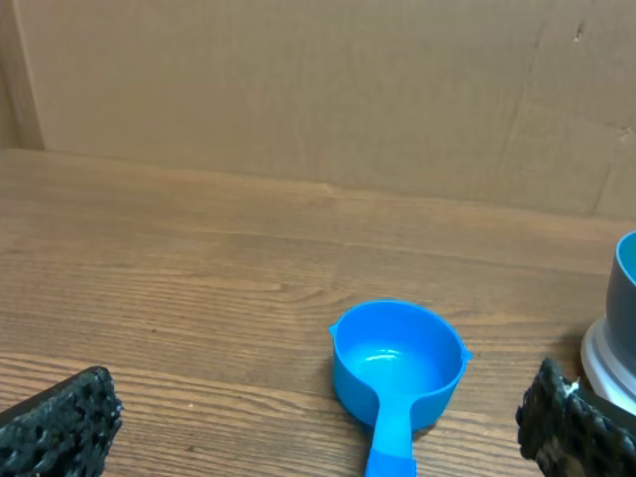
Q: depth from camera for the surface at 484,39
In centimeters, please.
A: approximately 50.9 centimeters
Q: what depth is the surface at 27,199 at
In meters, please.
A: approximately 0.517 meters
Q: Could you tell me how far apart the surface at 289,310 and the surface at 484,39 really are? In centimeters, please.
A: approximately 40.0 centimeters
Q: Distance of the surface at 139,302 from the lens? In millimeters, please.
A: approximately 368 millimeters
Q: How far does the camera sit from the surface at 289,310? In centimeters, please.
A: approximately 37.2 centimeters
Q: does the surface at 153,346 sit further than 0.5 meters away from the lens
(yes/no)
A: no
